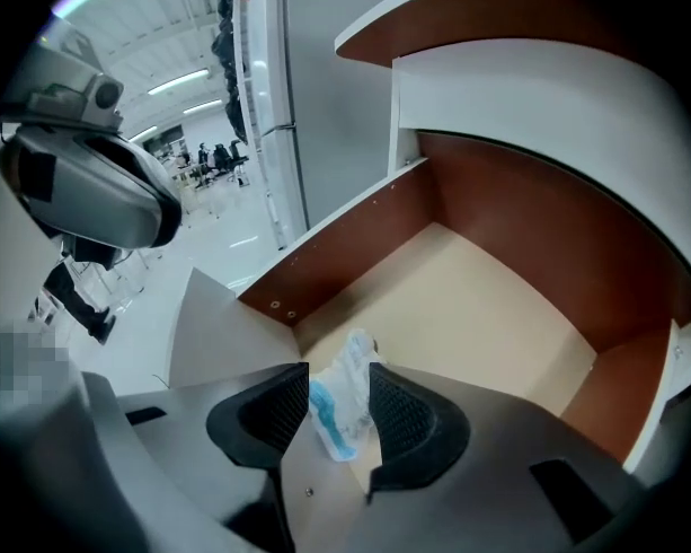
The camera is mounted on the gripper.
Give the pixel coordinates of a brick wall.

can't see any brick wall

Tell me the depth offset from the spot at pixel (343,375) to the spot at pixel (257,202). Give it in cm. Digits only.

175.5

What depth does the camera see the spot at pixel (253,351) at? Give it in cm. Digits only.

15.1

Where in the image can you see a brown side wall?

(347,243)

